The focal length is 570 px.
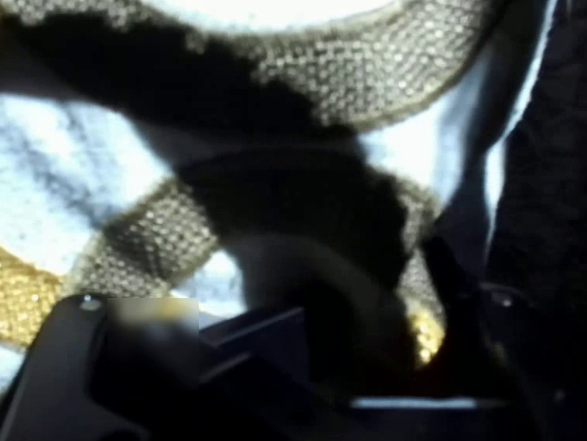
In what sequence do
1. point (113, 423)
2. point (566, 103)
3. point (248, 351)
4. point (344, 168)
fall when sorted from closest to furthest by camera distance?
1. point (113, 423)
2. point (248, 351)
3. point (344, 168)
4. point (566, 103)

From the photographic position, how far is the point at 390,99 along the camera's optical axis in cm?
13.6

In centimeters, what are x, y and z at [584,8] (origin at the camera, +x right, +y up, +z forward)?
(11.6, 8.5, 23.6)

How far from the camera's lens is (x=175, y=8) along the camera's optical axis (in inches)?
4.90

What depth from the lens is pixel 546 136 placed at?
0.797 feet

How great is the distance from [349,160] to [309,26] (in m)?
0.033

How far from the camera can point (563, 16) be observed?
0.764ft

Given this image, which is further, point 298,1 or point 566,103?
point 566,103

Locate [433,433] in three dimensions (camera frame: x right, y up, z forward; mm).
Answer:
(22, -33, 91)

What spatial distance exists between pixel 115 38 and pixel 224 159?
0.037 meters

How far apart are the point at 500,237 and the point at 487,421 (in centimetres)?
17.0

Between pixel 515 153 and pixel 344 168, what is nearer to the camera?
pixel 344 168

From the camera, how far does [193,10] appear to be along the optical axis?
4.93 inches

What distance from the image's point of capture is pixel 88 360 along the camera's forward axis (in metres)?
0.100

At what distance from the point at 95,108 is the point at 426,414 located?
96 mm

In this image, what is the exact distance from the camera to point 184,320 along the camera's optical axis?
116mm

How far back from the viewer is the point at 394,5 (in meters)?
0.132

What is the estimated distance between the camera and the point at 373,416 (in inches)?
3.44

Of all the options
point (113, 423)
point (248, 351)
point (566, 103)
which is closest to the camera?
point (113, 423)

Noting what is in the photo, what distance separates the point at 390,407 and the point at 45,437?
0.054 m

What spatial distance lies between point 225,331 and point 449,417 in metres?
0.046

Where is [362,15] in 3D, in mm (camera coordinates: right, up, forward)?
(15, 47, 131)

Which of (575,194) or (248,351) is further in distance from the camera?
(575,194)
